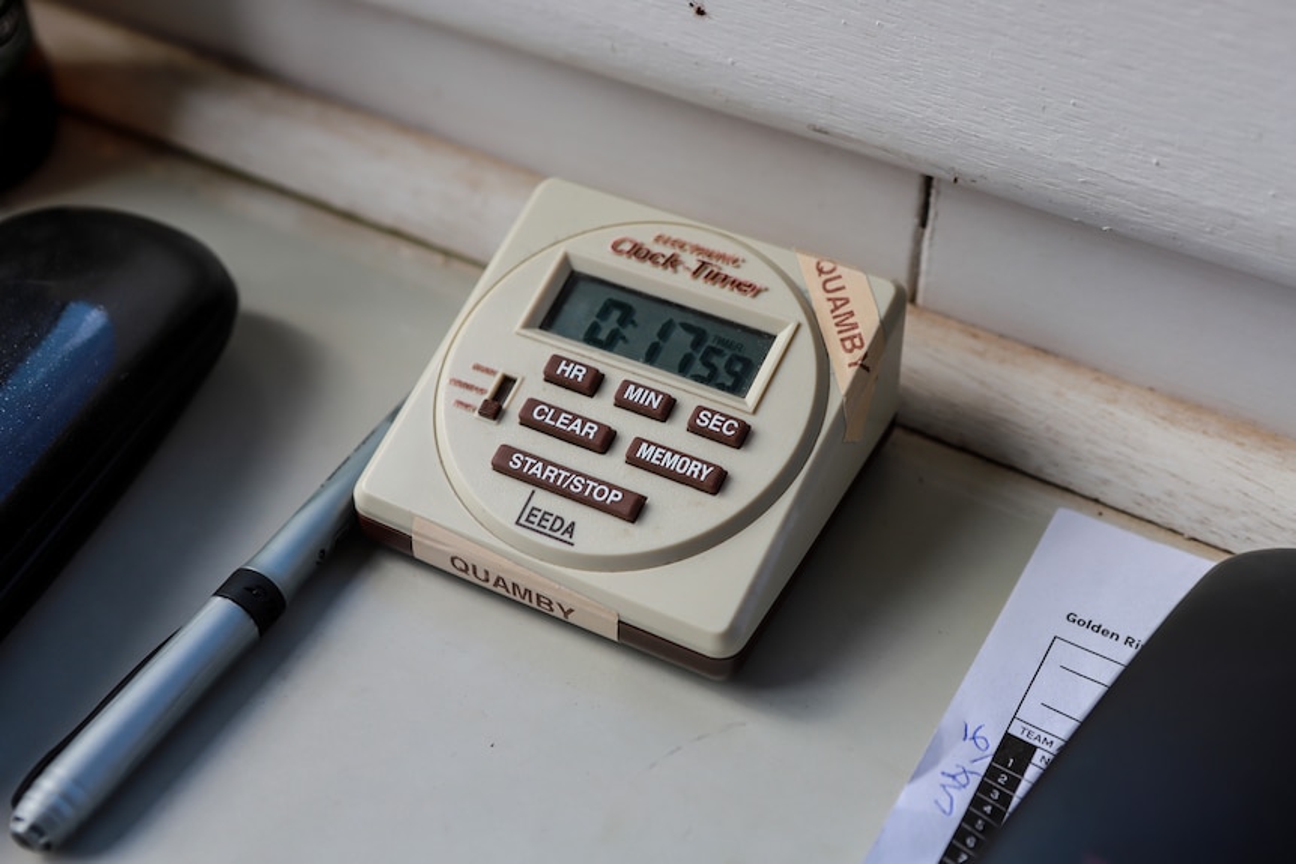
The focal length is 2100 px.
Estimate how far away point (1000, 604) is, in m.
0.394
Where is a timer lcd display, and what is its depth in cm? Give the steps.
Pixel: (657, 334)
Edge pixels: (555, 301), (760, 364)
Apparent span = √((760 − 555)² + (364 − 301)²) = 214 px
True span ≈ 4.1 cm
Distance = focal length × true span ÷ apparent span = 2100 × 4.1 ÷ 214 = 40.2 cm
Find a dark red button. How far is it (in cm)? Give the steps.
Pixel: (567, 483)
Edge pixels: (493, 456), (642, 508)
Apparent span = √((642 − 493)² + (508 − 456)²) = 158 px
True span ≈ 2.9 cm
Distance = focal length × true span ÷ apparent span = 2100 × 2.9 ÷ 158 = 38.5 cm
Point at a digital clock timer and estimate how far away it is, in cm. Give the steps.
Pixel: (641, 424)
Edge pixels: (361, 523), (902, 325)
Apparent span = √((902 − 361)² + (523 − 325)²) = 576 px
True span ≈ 10.8 cm
Distance = focal length × true span ÷ apparent span = 2100 × 10.8 ÷ 576 = 39.4 cm
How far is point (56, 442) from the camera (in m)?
0.395
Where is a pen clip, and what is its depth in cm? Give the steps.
Pixel: (78, 729)
Edge pixels: (9, 806), (173, 633)
Apparent span = √((173 − 9)² + (806 − 633)²) = 238 px
True span ≈ 4.1 cm
Distance = focal length × true span ÷ apparent span = 2100 × 4.1 ÷ 238 = 36.2 cm
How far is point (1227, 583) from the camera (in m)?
0.363
